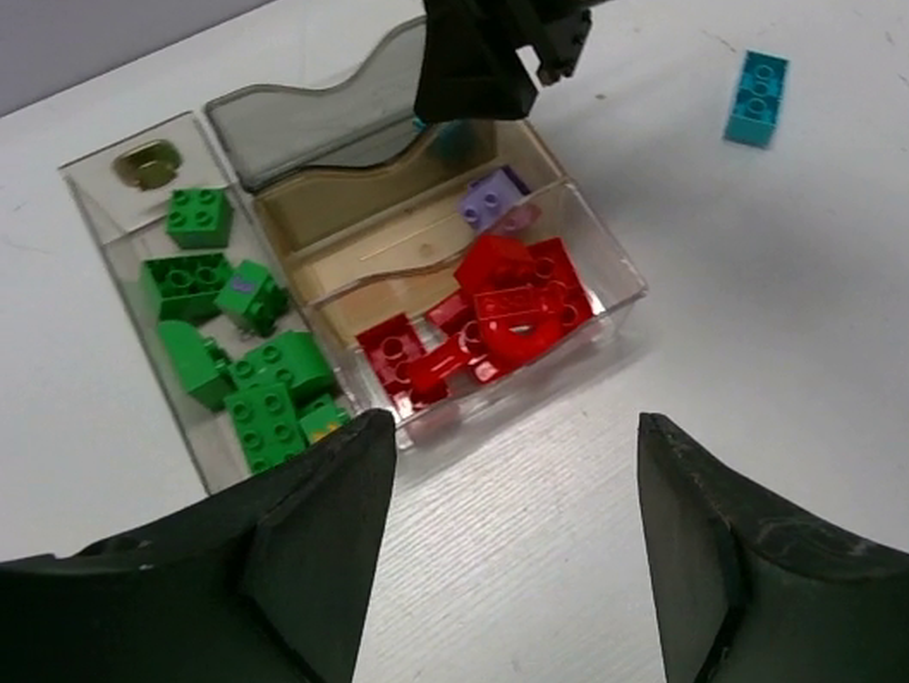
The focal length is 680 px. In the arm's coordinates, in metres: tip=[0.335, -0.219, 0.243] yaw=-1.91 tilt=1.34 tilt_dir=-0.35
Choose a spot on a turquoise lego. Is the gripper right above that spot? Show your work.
Turquoise lego: at (758, 97)
Where the gripper would land: (514, 575)
Gap right in the image ~ 0.161 m
Gap up in the image ~ 0.307 m
Image right, in the arm's axes = (cos(yaw), sin(yaw)) = (cos(-1.91), sin(-1.91)) = (-0.333, -0.943)
Image up, in the arm's axes = (-sin(yaw), cos(yaw)) = (0.943, -0.333)
Move = gap right * image right + gap up * image up = 0.161 * (-0.333, -0.943) + 0.307 * (0.943, -0.333) = (0.236, -0.254) m
Goal = tip + move = (0.335, -0.219) + (0.236, -0.254) = (0.571, -0.473) m
Distance to move = sqrt(0.236**2 + (-0.254)**2) = 0.347 m
Lined up (within 0.02 m)? 0.347 >= 0.02, so no
